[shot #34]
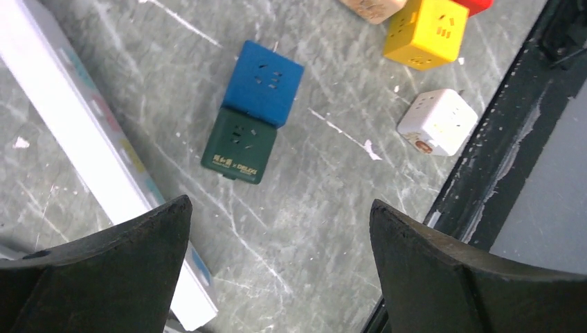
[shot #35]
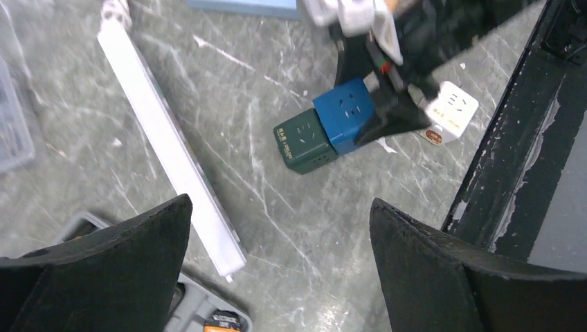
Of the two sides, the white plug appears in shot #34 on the right.
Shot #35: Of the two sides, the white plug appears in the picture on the right.
